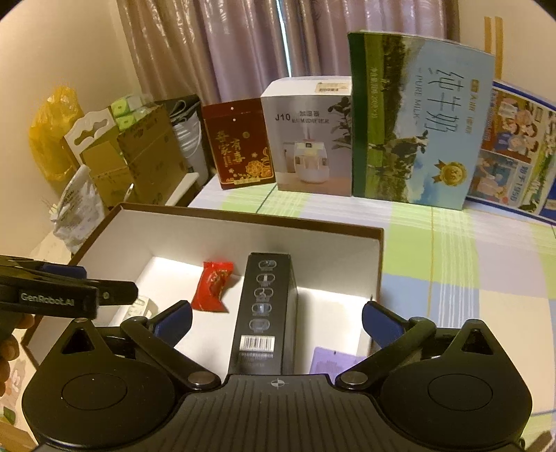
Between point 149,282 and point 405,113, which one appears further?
point 149,282

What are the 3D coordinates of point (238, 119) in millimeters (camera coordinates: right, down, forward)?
(-65, -201, 396)

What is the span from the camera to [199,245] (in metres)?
0.325

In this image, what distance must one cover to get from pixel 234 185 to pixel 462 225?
1.374ft

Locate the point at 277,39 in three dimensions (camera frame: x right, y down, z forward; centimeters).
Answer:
(-0.1, -95.4, 96.6)

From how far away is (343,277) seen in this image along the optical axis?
0.911 ft

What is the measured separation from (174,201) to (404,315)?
42.99 inches

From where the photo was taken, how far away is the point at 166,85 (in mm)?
1369

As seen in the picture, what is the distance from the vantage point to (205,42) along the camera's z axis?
105.4 centimetres

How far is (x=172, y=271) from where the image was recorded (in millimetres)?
372

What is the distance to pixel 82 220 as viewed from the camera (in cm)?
82.2

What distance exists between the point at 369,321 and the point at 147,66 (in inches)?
73.24

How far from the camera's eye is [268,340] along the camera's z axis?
201 millimetres

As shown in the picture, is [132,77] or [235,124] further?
[132,77]

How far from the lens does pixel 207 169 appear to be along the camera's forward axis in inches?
63.81

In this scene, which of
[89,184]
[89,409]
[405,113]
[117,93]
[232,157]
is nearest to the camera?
[89,409]

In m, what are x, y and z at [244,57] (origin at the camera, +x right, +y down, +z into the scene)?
(-0.173, -0.963, 1.121)

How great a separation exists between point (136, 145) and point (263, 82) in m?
0.733

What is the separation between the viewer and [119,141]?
0.790m

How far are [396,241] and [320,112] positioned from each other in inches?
8.52

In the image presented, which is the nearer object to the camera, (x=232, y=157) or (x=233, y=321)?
(x=233, y=321)

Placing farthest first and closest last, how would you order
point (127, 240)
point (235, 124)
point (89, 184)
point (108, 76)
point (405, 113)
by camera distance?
point (108, 76) > point (89, 184) > point (235, 124) > point (127, 240) > point (405, 113)

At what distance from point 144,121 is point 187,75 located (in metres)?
0.602
